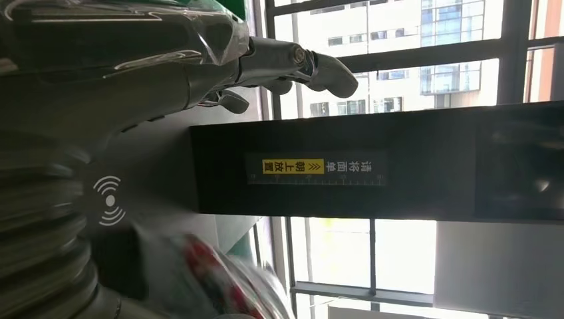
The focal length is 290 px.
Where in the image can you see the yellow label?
(316, 166)

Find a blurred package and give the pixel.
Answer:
[219,278]

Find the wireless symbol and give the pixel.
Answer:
(109, 200)

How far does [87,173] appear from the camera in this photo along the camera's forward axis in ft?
0.962

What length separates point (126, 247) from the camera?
0.345 meters

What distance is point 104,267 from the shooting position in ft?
1.021

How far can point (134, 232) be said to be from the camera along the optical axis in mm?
358
